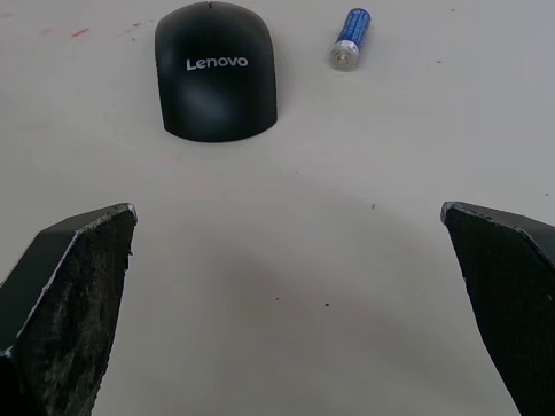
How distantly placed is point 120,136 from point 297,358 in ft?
0.399

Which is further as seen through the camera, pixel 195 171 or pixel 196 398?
pixel 195 171

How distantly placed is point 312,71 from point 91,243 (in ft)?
0.584

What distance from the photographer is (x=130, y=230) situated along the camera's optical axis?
0.097 metres

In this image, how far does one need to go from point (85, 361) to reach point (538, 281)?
72mm

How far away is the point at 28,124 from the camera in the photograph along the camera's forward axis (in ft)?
0.632

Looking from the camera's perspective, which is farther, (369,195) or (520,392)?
(369,195)

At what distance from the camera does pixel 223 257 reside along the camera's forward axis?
0.480 ft

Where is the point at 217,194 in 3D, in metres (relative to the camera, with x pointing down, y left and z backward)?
(-0.005, 0.023, -0.171)

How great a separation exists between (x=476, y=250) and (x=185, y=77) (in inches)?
5.52

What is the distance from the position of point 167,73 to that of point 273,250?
0.095m

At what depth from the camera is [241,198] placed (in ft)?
0.559

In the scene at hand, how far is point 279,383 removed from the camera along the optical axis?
0.397ft

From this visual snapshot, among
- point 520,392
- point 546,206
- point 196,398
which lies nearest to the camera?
point 520,392

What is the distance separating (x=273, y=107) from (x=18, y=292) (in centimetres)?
15.6

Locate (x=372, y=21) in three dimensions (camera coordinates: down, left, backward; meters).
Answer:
(-0.109, -0.055, -0.263)

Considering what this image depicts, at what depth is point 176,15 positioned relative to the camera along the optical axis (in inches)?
8.54

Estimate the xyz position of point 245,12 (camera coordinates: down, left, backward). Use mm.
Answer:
(-97, 16, -219)

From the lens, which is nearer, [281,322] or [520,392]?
[520,392]

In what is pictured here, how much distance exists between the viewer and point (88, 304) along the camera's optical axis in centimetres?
7.3

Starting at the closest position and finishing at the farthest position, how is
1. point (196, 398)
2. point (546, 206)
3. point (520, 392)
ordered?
point (520, 392), point (196, 398), point (546, 206)

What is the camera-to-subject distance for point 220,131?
0.191m

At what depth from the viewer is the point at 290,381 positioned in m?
0.122
